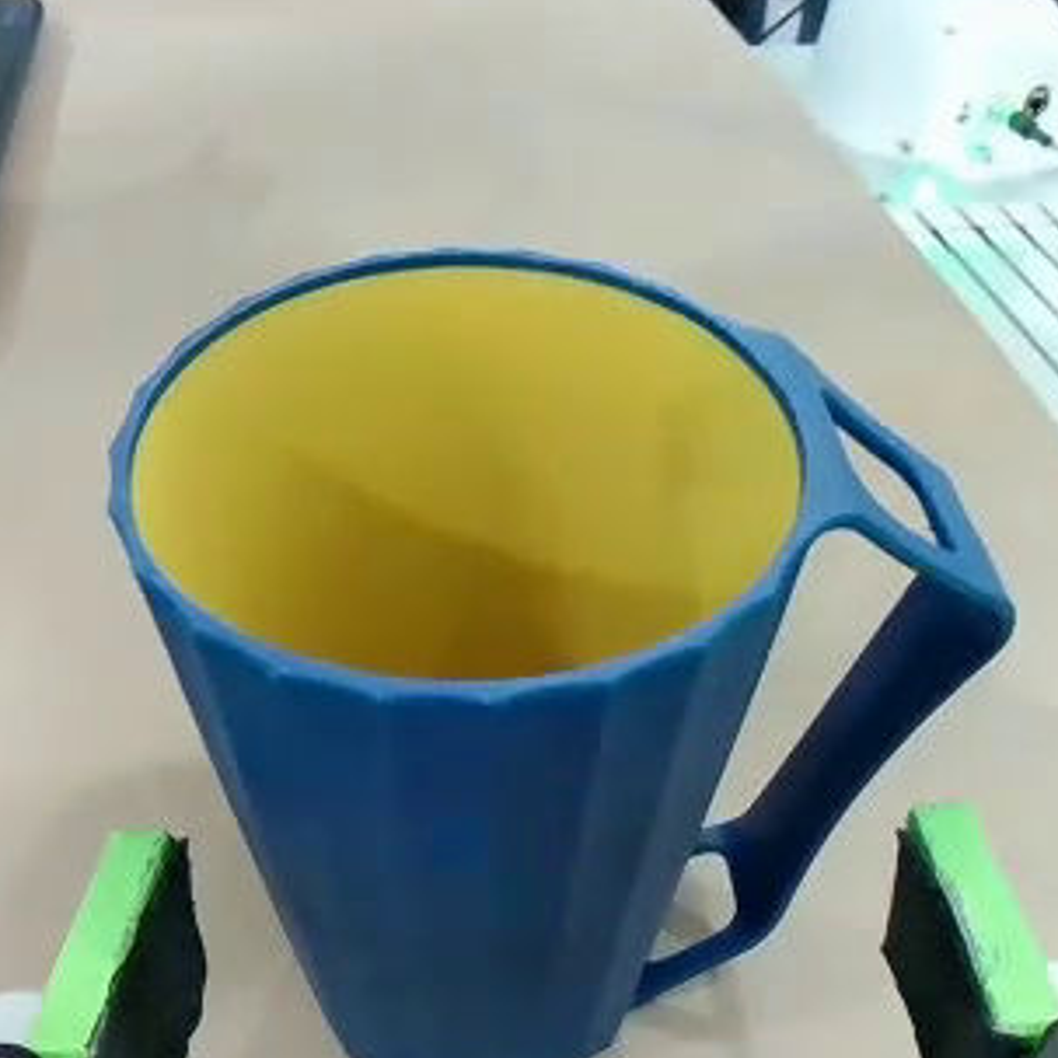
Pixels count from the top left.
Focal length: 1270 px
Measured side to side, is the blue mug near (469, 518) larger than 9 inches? no
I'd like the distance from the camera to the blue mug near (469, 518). Depth: 18.8 centimeters.
